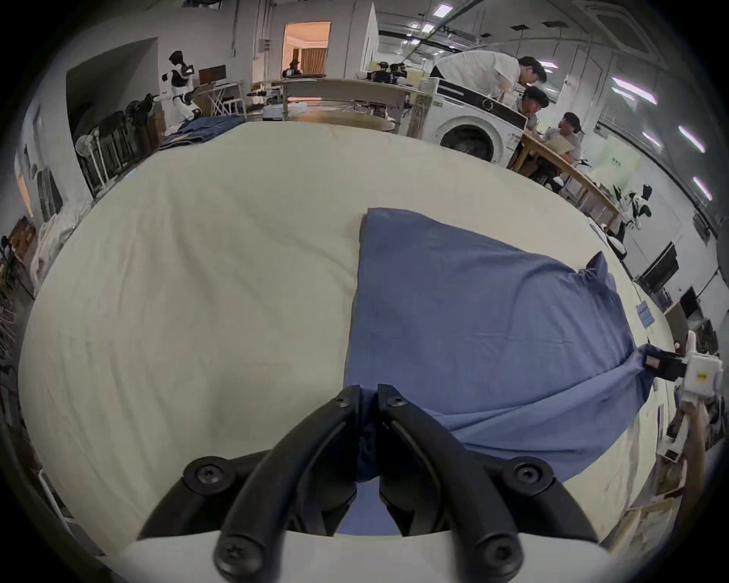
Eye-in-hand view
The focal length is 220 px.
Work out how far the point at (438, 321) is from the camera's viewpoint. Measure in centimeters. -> 19.0 centimeters
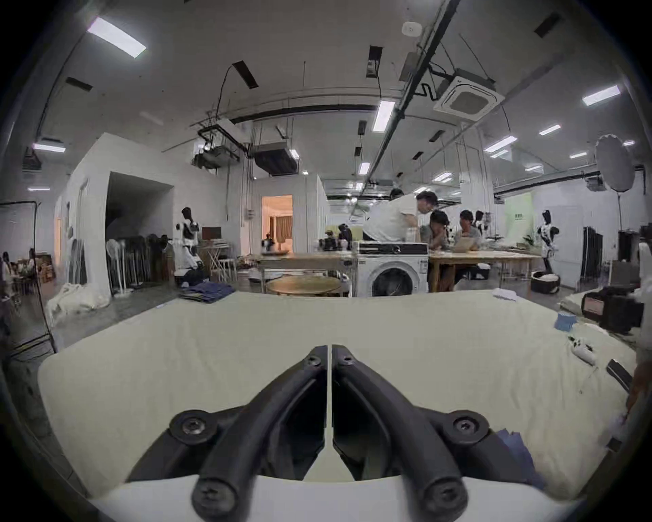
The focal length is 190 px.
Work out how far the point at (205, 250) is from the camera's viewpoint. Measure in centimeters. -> 393.5 centimeters
